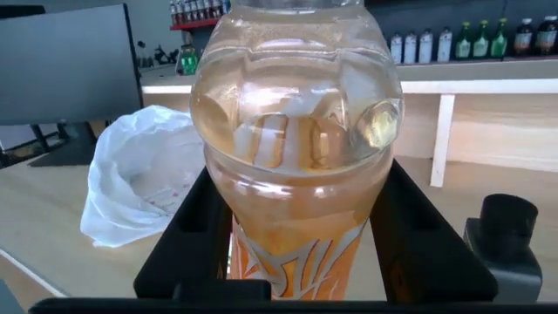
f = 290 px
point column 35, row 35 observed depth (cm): 81.6
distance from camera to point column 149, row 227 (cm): 41.4
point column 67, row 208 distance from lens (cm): 56.2
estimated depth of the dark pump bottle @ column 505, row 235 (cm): 20.5
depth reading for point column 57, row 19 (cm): 77.9
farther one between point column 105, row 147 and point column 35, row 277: point column 105, row 147
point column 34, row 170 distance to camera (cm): 81.2
